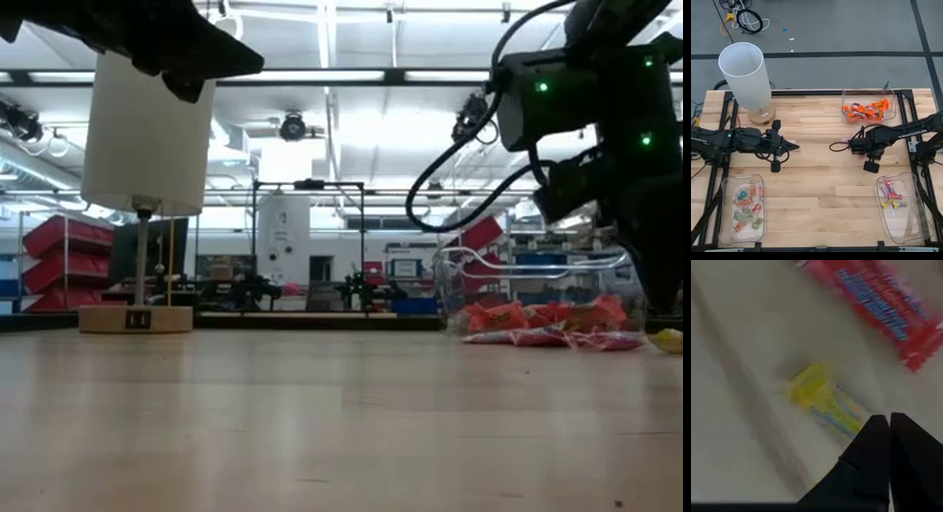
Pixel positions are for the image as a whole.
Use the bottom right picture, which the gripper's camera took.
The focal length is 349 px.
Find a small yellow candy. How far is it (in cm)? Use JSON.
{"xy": [826, 401], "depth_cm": 13.9}
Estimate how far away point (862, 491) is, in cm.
6.1
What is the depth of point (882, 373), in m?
0.137
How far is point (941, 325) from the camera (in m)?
0.127
